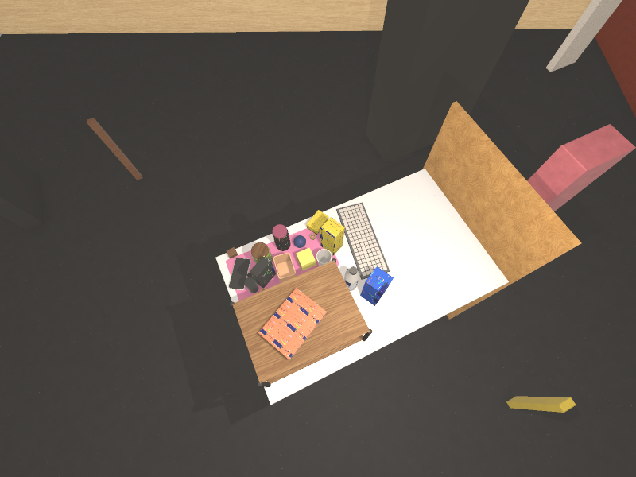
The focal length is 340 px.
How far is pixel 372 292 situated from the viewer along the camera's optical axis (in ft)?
4.227

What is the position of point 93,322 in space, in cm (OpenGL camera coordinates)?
(-143.8, -53.7, -216.2)

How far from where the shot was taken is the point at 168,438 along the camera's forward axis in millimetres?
1889

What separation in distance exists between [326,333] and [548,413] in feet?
5.317

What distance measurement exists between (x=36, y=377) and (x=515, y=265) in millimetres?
2679

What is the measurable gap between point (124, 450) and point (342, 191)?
2083 mm

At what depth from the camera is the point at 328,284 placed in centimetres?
124.5

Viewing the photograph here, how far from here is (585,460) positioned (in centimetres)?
181.9

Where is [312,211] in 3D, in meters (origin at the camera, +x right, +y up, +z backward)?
(-0.038, 0.201, -2.478)

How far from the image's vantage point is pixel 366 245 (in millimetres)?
1508

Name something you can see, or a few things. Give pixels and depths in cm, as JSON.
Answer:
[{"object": "box", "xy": [376, 285], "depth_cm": 124.3}, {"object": "keyboard", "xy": [362, 240], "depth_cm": 151.5}, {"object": "sponge", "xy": [317, 222], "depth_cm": 153.4}]

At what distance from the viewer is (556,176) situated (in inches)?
59.77

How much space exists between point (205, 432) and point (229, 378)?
300 mm

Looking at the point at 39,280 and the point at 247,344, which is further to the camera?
the point at 39,280

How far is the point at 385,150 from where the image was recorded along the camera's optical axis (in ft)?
8.409

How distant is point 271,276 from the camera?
1.439 m

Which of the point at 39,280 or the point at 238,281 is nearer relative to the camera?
the point at 238,281

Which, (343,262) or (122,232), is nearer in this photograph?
(343,262)
